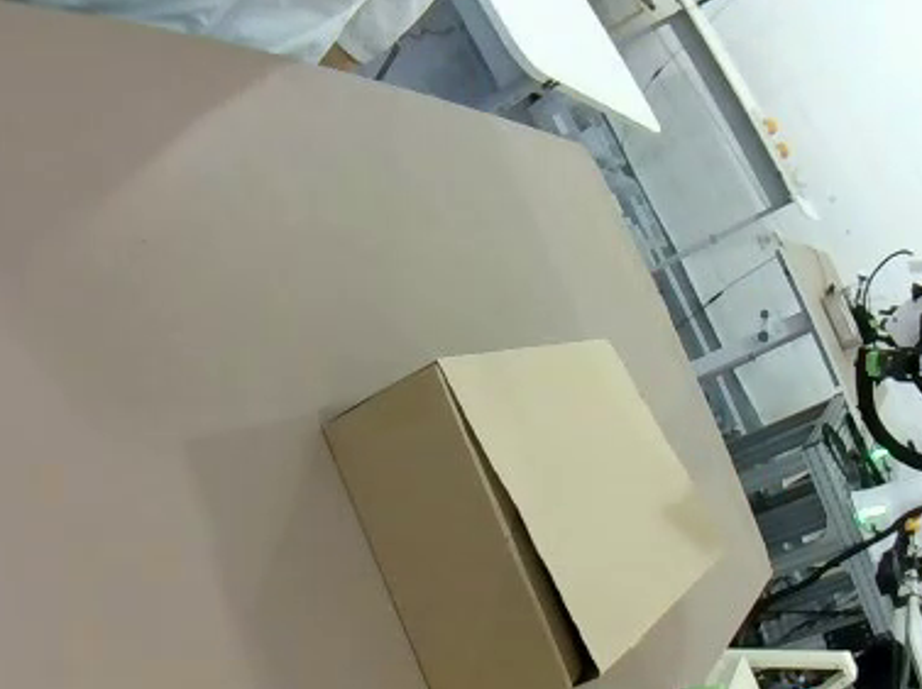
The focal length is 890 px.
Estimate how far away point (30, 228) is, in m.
0.372
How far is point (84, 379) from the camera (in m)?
0.372
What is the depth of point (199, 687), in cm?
36.5
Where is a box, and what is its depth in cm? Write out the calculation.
Location: (539, 526)
Opposite edges: (467, 356), (598, 675)
Size in pixels = sqrt((598 - 467)**2 + (675 - 356)**2) = 345 px
Real size ~ 18.0 cm
Depth = focal length * real size / size in pixels = 890 * 18.0 / 345 = 46.4 cm
